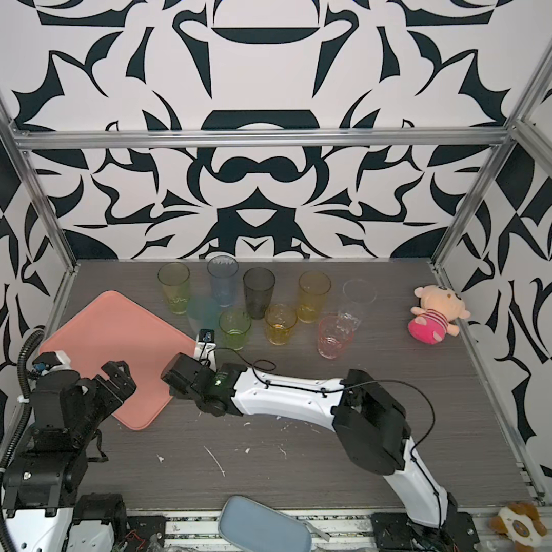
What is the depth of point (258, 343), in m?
1.050
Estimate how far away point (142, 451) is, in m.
0.870
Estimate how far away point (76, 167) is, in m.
1.047
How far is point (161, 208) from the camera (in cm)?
113.5
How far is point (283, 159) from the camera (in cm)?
103.1
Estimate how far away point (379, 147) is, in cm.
101.3
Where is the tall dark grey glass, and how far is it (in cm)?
(259, 282), 102.2 cm
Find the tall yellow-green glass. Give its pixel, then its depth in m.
(173, 276), 1.015 m
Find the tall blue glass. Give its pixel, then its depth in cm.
(222, 269), 106.6 cm
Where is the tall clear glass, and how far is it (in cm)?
(358, 293), 98.3 cm
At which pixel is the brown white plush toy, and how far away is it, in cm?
(517, 520), 74.8 cm
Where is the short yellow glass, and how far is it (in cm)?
(279, 318), 104.9 cm
